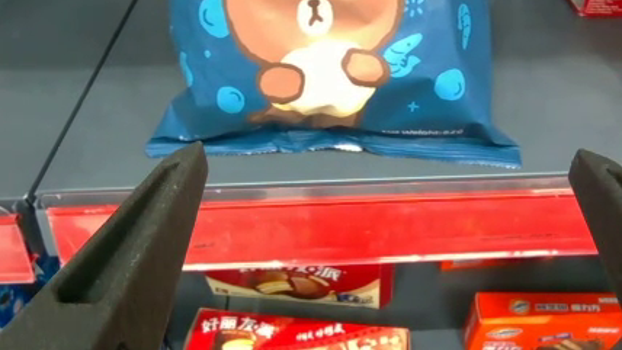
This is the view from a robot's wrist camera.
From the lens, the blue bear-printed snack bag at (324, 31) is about 23.2 centimeters away.
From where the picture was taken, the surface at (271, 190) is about 26.7 centimeters away.
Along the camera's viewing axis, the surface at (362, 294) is 63.0 centimeters out.
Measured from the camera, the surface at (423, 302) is 64.8 centimeters away.
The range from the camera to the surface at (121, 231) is 9.1 centimeters.
